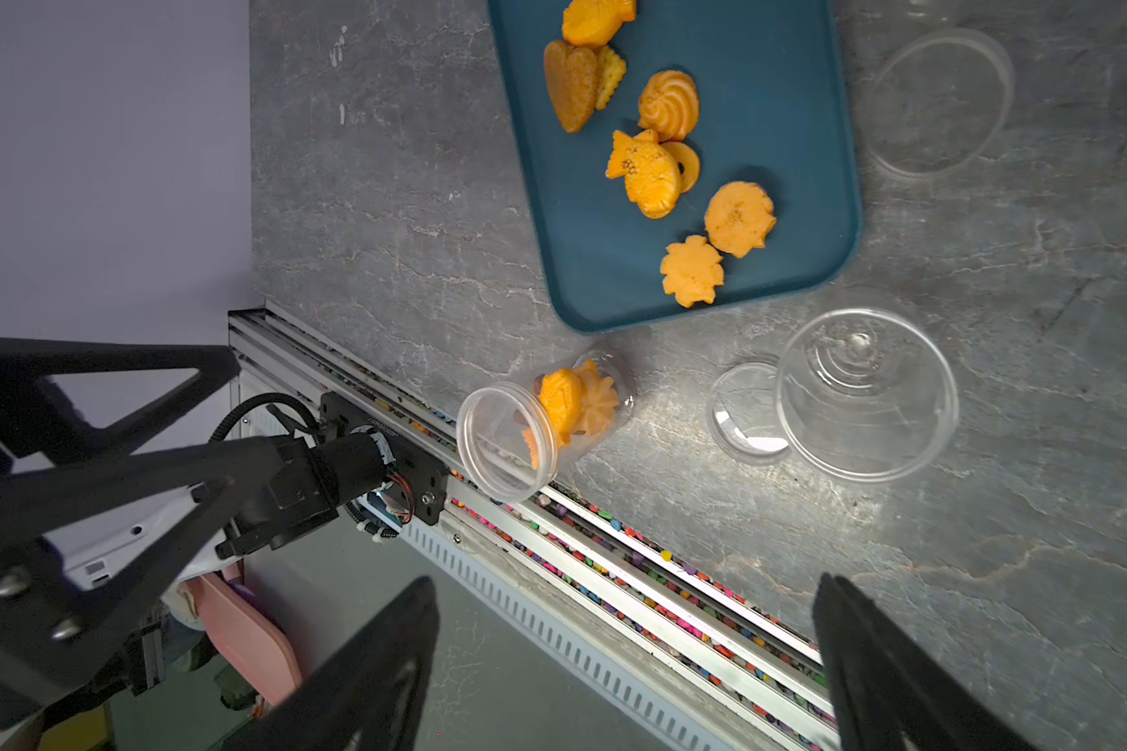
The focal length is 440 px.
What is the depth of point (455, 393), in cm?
42.7
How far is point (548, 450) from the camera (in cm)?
24.1
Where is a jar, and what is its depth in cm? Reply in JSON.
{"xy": [542, 415], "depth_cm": 24.3}
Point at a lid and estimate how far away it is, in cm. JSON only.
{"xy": [935, 107], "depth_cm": 23.0}
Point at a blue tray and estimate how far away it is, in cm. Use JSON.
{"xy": [745, 35], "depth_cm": 26.1}
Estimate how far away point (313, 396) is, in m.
0.53
